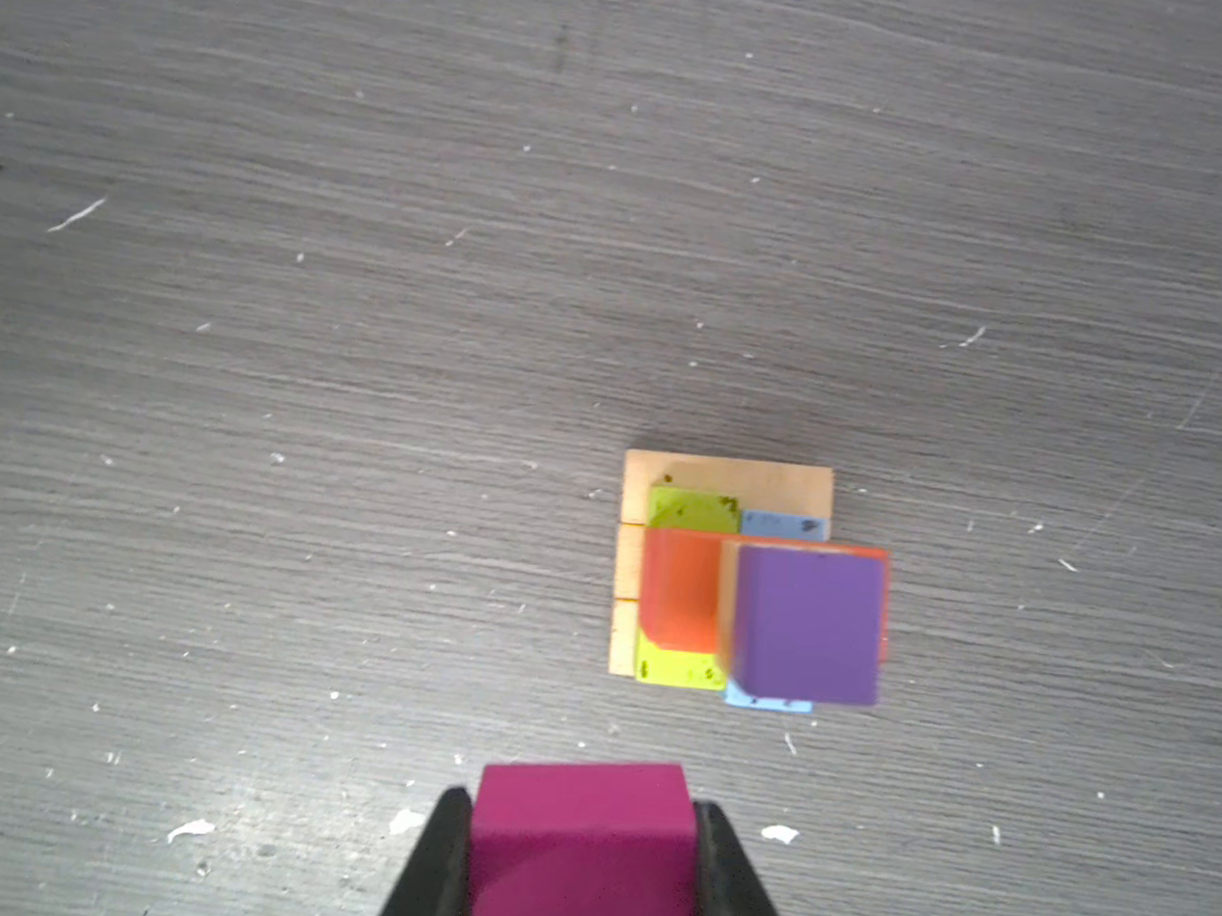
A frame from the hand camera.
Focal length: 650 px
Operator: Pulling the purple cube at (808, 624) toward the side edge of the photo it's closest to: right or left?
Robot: right
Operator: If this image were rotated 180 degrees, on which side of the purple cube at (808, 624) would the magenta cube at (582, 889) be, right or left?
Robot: right
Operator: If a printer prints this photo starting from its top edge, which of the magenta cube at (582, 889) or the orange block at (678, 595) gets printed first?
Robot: the orange block
